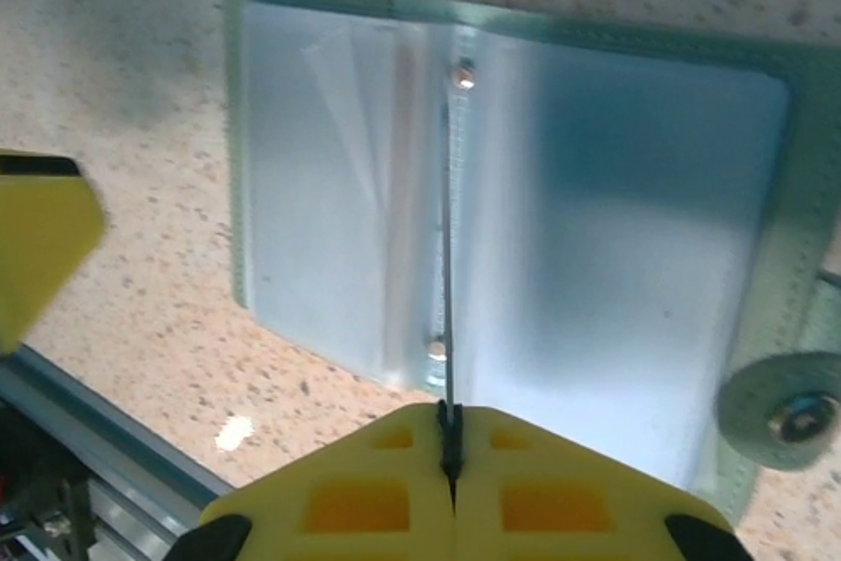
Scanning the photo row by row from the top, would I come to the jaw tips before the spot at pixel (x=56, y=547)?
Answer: Yes
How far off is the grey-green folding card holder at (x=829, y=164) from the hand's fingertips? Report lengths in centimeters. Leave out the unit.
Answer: 8.1
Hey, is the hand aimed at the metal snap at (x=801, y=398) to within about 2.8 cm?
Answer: No
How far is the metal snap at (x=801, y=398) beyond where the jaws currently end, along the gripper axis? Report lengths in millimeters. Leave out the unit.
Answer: 27
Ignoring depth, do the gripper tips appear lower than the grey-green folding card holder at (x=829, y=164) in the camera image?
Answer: Yes
